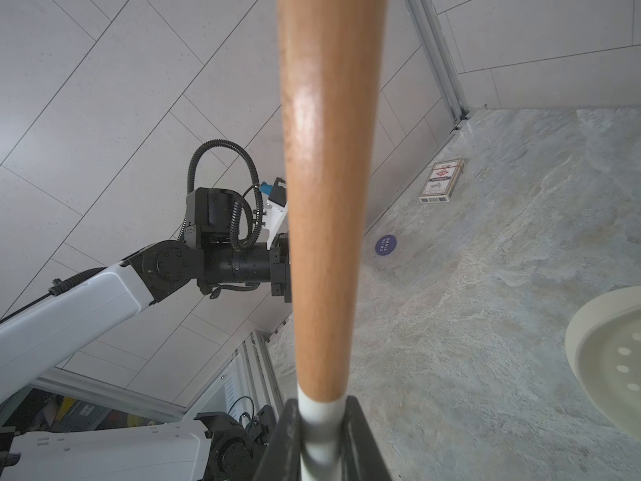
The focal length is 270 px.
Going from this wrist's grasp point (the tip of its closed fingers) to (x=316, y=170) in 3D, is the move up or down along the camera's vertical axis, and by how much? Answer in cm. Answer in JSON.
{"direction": "up", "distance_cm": 6.6}

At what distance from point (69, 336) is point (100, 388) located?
47.6 cm

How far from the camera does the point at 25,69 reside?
0.42 metres

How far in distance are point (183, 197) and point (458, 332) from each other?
546 millimetres

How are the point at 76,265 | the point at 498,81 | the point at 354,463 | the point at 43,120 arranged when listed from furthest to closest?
the point at 498,81, the point at 76,265, the point at 43,120, the point at 354,463

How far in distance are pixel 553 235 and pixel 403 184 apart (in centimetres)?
33.4

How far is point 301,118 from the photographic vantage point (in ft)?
0.14

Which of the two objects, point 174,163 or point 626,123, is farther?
point 174,163

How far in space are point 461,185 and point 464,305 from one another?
0.25 meters

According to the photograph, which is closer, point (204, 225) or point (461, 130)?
point (204, 225)

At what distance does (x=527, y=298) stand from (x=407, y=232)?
246mm

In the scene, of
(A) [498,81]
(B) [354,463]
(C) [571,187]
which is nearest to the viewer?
(B) [354,463]

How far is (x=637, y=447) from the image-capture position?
0.756 ft

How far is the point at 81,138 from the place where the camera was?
467mm

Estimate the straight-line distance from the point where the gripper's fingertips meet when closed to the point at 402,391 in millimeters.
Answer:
351

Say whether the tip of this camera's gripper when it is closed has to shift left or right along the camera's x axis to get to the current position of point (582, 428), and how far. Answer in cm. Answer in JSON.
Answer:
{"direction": "right", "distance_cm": 25.8}

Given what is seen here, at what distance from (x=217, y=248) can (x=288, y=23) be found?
373mm

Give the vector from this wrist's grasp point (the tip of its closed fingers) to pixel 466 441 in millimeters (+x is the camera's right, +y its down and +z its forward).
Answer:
(172, 165, 214)

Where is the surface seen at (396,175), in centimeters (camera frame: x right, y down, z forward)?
(19.2, -15.0, 69.3)

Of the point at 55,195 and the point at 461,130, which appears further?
the point at 461,130

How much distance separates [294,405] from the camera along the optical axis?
7.6 cm

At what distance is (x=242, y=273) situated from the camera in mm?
380

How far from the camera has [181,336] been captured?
0.65 m

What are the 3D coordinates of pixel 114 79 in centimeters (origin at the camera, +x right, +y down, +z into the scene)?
(-34.2, -24.8, 46.0)

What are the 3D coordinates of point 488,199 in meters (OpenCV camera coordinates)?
(0.296, -0.066, 0.480)

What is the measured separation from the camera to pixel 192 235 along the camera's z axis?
36.8 cm

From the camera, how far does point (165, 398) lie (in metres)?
0.69
